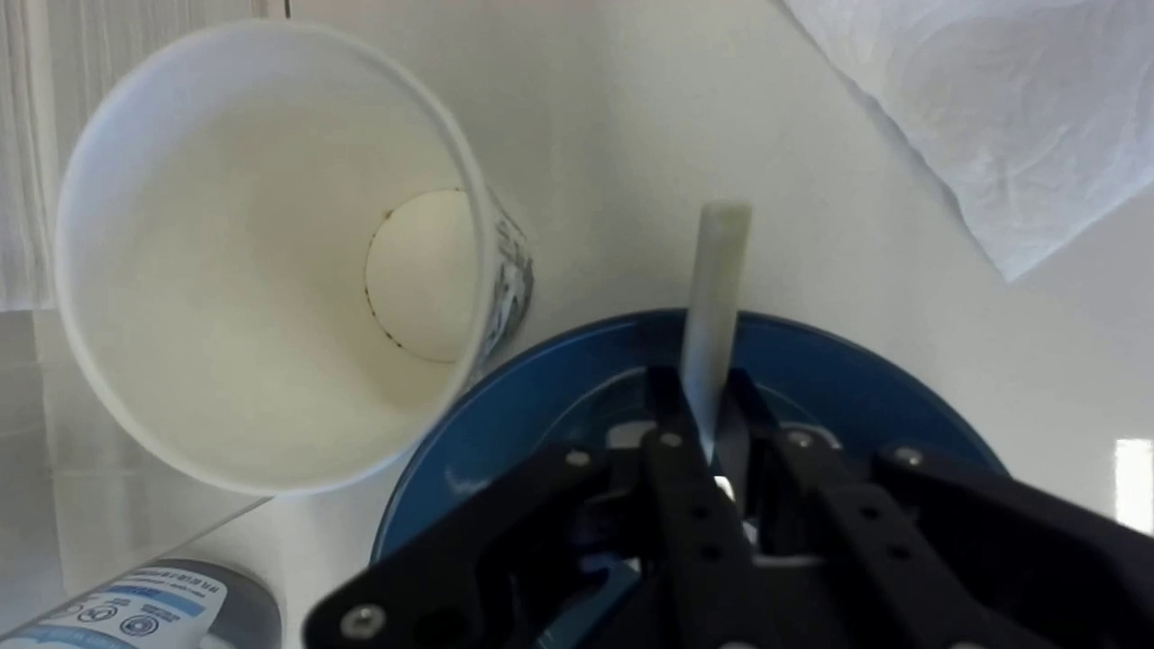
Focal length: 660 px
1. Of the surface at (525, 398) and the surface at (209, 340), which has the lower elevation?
It's the surface at (525, 398).
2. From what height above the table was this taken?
It's 23.4 centimeters up.
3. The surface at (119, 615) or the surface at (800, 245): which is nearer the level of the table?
The surface at (800, 245) is lower.
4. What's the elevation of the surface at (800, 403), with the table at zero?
Its height is 4.9 centimeters.
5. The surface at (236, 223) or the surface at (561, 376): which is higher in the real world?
It's the surface at (236, 223).
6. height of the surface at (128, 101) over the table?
Its height is 11.9 centimeters.
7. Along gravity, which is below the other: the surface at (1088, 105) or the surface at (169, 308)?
The surface at (1088, 105) is lower.
